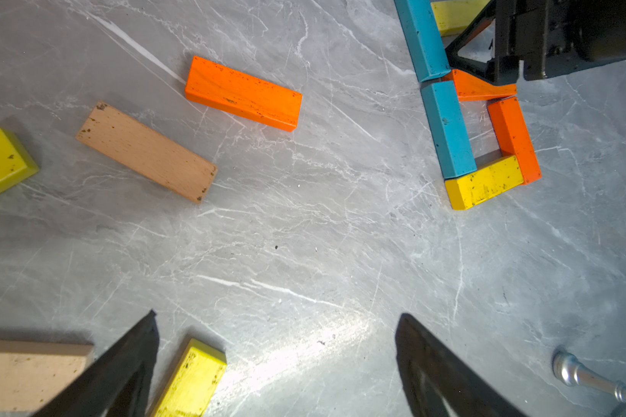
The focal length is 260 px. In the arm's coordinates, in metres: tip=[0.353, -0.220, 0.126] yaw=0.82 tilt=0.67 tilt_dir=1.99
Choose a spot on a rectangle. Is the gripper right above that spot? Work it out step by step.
Rectangle: pixel (122, 138)
Spot straight below the gripper: (238, 274)
Error right in the image ≈ -0.081 m
Error up in the image ≈ 0.090 m
Image right, in the arm's axes = (cos(yaw), sin(yaw)) = (cos(0.82), sin(0.82)) = (0.682, 0.731)
Image up, in the arm's axes = (-sin(yaw), cos(yaw)) = (-0.731, 0.682)
Move = error right × image right + error up × image up = -0.081 × (0.682, 0.731) + 0.090 × (-0.731, 0.682) = (-0.121, 0.002) m
Target = tip + move = (0.353, -0.220) + (-0.121, 0.002) = (0.232, -0.218) m
Length of the move = √((-0.121)² + 0.002²) = 0.121 m
Lined up (within 0.02 m)? 0.121 ≥ 0.02, so no
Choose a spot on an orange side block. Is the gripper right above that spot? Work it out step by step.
Orange side block: pixel (472, 89)
Spot straight below the gripper: (238, 274)
Error right in the image ≈ 0.237 m
Error up in the image ≈ 0.164 m
Image right, in the arm's axes = (cos(yaw), sin(yaw)) = (cos(0.82), sin(0.82)) = (0.682, 0.731)
Image up, in the arm's axes = (-sin(yaw), cos(yaw)) = (-0.731, 0.682)
Move = error right × image right + error up × image up = 0.237 × (0.682, 0.731) + 0.164 × (-0.731, 0.682) = (0.042, 0.285) m
Target = tip + move = (0.353, -0.220) + (0.042, 0.285) = (0.395, 0.065) m
Length of the move = √(0.042² + 0.285²) = 0.288 m
Lined up (within 0.02 m)? 0.288 ≥ 0.02, so no
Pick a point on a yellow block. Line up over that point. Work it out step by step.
Yellow block: pixel (498, 176)
Spot straight below the gripper: (238, 274)
Error right in the image ≈ 0.260 m
Error up in the image ≈ 0.079 m
Image right, in the arm's axes = (cos(yaw), sin(yaw)) = (cos(0.82), sin(0.82)) = (0.682, 0.731)
Image up, in the arm's axes = (-sin(yaw), cos(yaw)) = (-0.731, 0.682)
Move = error right × image right + error up × image up = 0.260 × (0.682, 0.731) + 0.079 × (-0.731, 0.682) = (0.120, 0.244) m
Target = tip + move = (0.353, -0.220) + (0.120, 0.244) = (0.473, 0.024) m
Length of the move = √(0.120² + 0.244²) = 0.272 m
Already lined up (within 0.02 m)? 0.272 ≥ 0.02, so no
